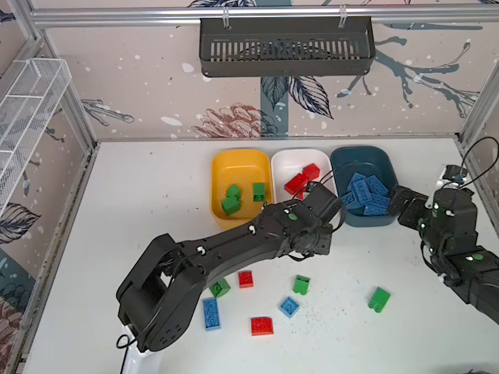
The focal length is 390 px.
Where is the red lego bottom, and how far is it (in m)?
(261, 325), 0.849 m
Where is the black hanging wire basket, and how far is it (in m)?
(339, 51), 1.078 m
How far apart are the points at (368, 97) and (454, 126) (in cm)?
31.2
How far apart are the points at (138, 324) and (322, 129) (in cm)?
89.8
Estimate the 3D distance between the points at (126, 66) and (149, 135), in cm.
25.5
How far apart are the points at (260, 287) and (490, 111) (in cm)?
84.7
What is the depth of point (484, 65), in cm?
108.2
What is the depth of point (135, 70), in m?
1.093
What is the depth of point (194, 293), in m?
0.478
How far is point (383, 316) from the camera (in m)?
0.882
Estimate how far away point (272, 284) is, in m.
0.929
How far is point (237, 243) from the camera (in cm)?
56.7
